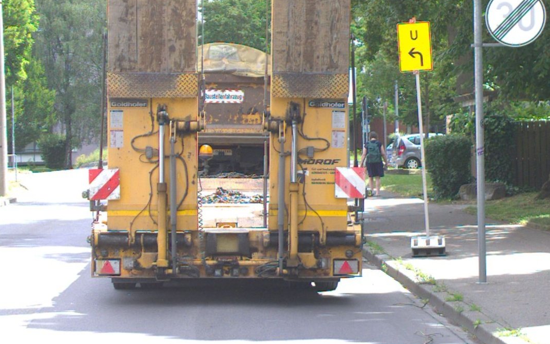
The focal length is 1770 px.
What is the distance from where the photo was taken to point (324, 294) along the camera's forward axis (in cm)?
1806

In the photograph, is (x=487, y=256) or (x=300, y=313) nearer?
(x=300, y=313)

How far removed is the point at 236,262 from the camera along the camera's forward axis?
636 inches

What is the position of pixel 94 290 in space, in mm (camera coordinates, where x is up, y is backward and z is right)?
(-1221, -18368, -1866)

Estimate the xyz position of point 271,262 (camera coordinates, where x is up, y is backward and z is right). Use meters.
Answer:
(-0.82, -16.15, -0.03)

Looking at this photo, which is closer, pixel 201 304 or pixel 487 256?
pixel 201 304

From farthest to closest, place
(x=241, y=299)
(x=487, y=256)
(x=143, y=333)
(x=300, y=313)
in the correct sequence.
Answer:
1. (x=487, y=256)
2. (x=241, y=299)
3. (x=300, y=313)
4. (x=143, y=333)

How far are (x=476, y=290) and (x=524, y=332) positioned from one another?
12.5 ft

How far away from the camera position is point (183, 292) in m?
18.3

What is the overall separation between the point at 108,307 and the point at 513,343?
15.2 feet

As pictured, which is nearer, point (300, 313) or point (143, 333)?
point (143, 333)

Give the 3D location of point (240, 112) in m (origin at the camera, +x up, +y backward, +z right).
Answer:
(0.90, -27.03, -0.53)

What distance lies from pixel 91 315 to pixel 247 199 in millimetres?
4230

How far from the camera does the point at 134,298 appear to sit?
17626 millimetres

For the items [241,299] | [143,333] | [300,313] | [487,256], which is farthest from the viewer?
[487,256]

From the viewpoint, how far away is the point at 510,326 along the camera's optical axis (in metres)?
14.2

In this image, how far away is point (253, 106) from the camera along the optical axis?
2703cm

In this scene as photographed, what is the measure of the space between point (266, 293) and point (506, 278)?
8.22ft

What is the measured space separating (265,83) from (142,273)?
11.2m

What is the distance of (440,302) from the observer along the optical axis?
57.2ft

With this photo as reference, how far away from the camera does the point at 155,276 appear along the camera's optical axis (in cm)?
1610

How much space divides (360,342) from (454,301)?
278 cm

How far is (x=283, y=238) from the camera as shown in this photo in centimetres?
1610
